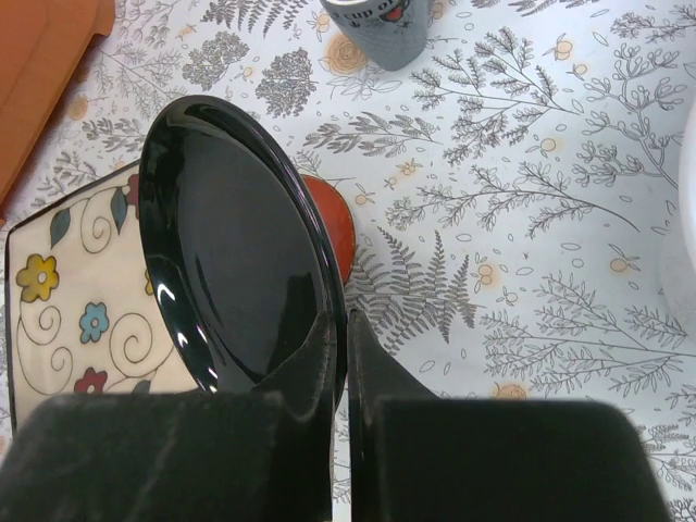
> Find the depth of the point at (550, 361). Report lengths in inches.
Somewhere near 10.4 in.
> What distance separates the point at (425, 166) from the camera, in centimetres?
Depth: 31.2 cm.
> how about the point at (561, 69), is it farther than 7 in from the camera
Yes
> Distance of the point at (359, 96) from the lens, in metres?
Maybe 0.340 m.
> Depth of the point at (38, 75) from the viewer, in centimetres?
The depth is 42.4 cm.
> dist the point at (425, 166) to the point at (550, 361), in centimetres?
approx 15.6 cm
